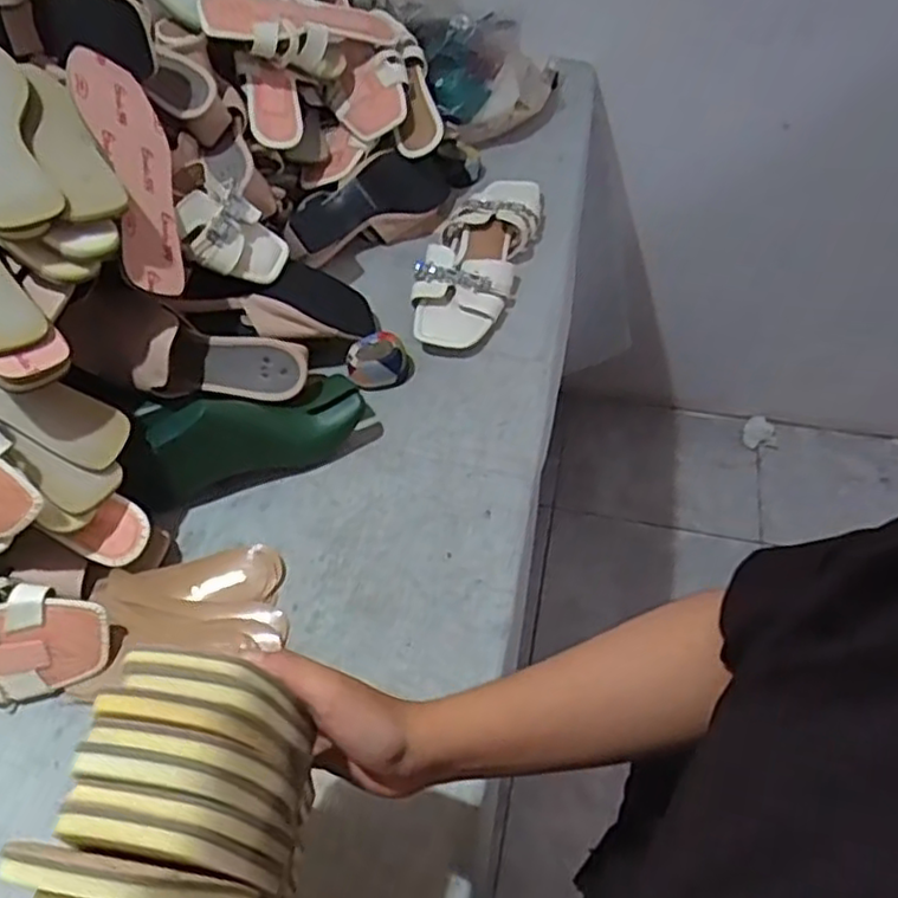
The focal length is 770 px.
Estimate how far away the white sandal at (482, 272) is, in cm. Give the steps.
Edge pixels: (533, 181), (422, 344)
Physical size ≈ 22.6 cm
Apparent size = √((533 − 422)² + (344 − 181)²) = 197 px
Depth = focal length × physical size ÷ apparent size = 770 × 22.6 ÷ 197 = 88.3 cm
